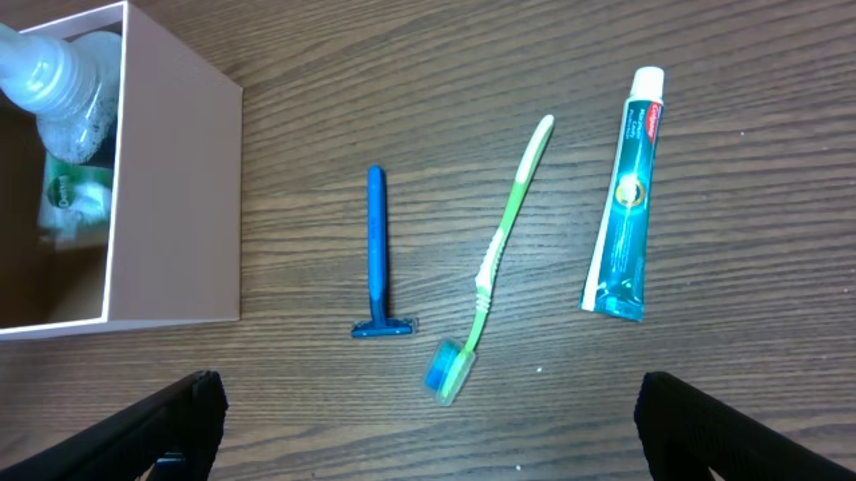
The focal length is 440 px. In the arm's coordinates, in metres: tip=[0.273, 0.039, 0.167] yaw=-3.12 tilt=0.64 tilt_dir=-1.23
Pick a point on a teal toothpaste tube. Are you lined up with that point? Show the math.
Teal toothpaste tube: at (613, 289)
Where the gripper would land, going straight down: (490, 346)
Error right in the image ~ 0.070 m
Error up in the image ~ 0.034 m
Image right, in the arm's axes = (cos(yaw), sin(yaw)) = (cos(-3.12), sin(-3.12)) = (-1.000, -0.022)
Image up, in the arm's axes = (-sin(yaw), cos(yaw)) = (0.022, -1.000)
Move = error right * image right + error up * image up = 0.070 * (-1.000, -0.022) + 0.034 * (0.022, -1.000) = (-0.069, -0.036) m
Target = tip + move = (0.273, 0.039) + (-0.069, -0.036) = (0.204, 0.003) m
Distance to move = sqrt((-0.069)**2 + (-0.036)**2) = 0.078 m
Lined up (within 0.02 m)? 0.078 >= 0.02, so no
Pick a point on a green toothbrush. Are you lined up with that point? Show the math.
Green toothbrush: at (452, 360)
Where the gripper would land, going straight down: (490, 346)
Error right in the image ~ -0.022 m
Error up in the image ~ -0.008 m
Image right, in the arm's axes = (cos(yaw), sin(yaw)) = (cos(-3.12), sin(-3.12)) = (-1.000, -0.022)
Image up, in the arm's axes = (-sin(yaw), cos(yaw)) = (0.022, -1.000)
Move = error right * image right + error up * image up = -0.022 * (-1.000, -0.022) + (-0.008) * (0.022, -1.000) = (0.022, 0.008) m
Target = tip + move = (0.273, 0.039) + (0.022, 0.008) = (0.295, 0.047) m
Distance to move = sqrt(0.022**2 + 0.008**2) = 0.023 m
Lined up (within 0.02 m)? 0.023 >= 0.02, so no
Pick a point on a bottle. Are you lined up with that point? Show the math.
Bottle: at (58, 74)
Where the gripper would land, going straight down: (490, 346)
Error right in the image ~ -0.209 m
Error up in the image ~ 0.140 m
Image right, in the arm's axes = (cos(yaw), sin(yaw)) = (cos(-3.12), sin(-3.12)) = (-1.000, -0.022)
Image up, in the arm's axes = (-sin(yaw), cos(yaw)) = (0.022, -1.000)
Move = error right * image right + error up * image up = -0.209 * (-1.000, -0.022) + 0.140 * (0.022, -1.000) = (0.212, -0.135) m
Target = tip + move = (0.273, 0.039) + (0.212, -0.135) = (0.485, -0.096) m
Distance to move = sqrt(0.212**2 + (-0.135)**2) = 0.251 m
Lined up (within 0.02 m)? 0.251 >= 0.02, so no
